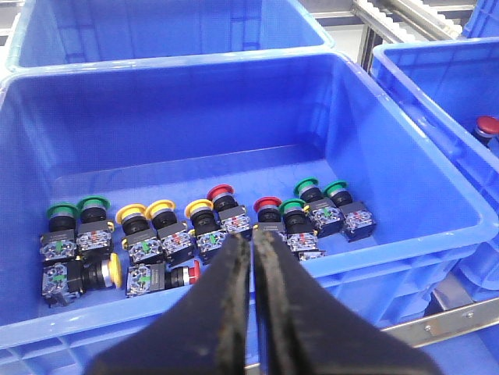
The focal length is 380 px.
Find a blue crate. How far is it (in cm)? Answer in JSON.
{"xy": [68, 33], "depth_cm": 69.6}
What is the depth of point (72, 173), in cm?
53.7
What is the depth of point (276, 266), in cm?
9.0
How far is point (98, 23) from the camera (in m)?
0.706
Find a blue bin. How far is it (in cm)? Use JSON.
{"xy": [442, 82], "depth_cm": 61.5}
